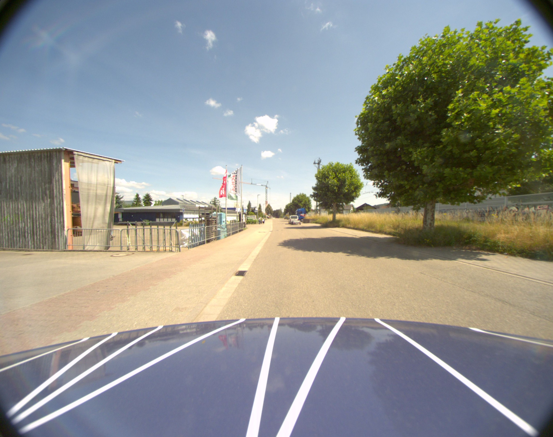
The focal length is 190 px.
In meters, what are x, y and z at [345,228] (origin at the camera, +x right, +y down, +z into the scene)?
(8.56, 0.94, 24.35)

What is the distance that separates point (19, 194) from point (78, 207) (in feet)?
9.53

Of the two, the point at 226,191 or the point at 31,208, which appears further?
the point at 226,191

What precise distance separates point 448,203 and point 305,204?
52263mm

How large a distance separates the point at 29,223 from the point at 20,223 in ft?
1.74

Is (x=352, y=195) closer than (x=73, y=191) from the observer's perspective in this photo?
No

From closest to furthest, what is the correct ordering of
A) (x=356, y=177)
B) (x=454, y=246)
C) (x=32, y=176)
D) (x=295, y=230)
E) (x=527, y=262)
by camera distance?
(x=527, y=262)
(x=454, y=246)
(x=32, y=176)
(x=295, y=230)
(x=356, y=177)

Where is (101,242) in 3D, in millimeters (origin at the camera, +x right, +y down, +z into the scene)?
(-8845, 1103, 9775)

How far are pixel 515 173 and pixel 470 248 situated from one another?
3.36 meters

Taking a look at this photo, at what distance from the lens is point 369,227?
744 inches

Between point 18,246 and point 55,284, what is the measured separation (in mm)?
8767

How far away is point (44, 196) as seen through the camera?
944cm

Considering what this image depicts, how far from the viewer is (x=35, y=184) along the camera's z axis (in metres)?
9.50

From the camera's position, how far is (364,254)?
8709 millimetres

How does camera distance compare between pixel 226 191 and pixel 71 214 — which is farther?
pixel 226 191

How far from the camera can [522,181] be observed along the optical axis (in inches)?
238

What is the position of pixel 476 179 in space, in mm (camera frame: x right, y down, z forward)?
(6655, -1387, 6489)

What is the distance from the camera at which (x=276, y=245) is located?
1162 cm

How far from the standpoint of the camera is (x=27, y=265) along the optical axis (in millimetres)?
7099

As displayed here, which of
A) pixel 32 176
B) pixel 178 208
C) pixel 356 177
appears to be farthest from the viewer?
pixel 178 208

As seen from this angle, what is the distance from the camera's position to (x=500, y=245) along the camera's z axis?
289 inches

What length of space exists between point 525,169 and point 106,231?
1736cm

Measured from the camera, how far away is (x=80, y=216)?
9.63 meters
